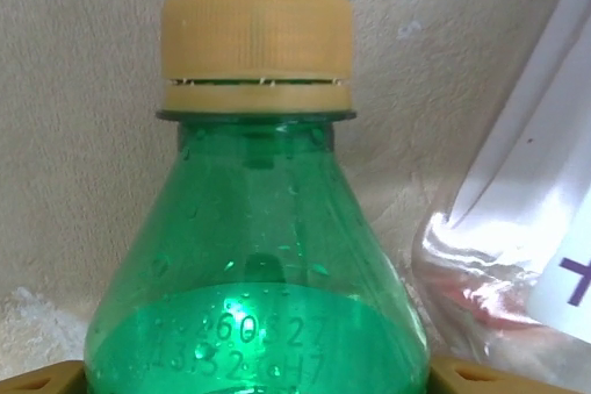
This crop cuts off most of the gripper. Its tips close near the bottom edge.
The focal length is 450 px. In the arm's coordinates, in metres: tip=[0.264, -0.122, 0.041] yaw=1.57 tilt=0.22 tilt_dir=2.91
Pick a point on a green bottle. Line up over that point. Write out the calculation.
Green bottle: pixel (256, 317)
Spot straight below the gripper: (243, 320)
Offset right in the image ≈ -0.001 m
Offset up in the image ≈ 0.028 m
Image right, in the arm's axes = (cos(yaw), sin(yaw)) = (cos(1.57), sin(1.57)) = (0.001, 1.000)
Image up, in the arm's axes = (-sin(yaw), cos(yaw)) = (-1.000, 0.001)
Move = offset right × image right + offset up × image up = -0.001 × (0.001, 1.000) + 0.028 × (-1.000, 0.001) = (-0.028, -0.001) m
New position = tip + move = (0.264, -0.122) + (-0.028, -0.001) = (0.236, -0.123) m
Length of the move = √((-0.028)² + (-0.001)²) = 0.028 m
Lined up before the move (within 0.02 m)? 0.028 ≥ 0.02, so no
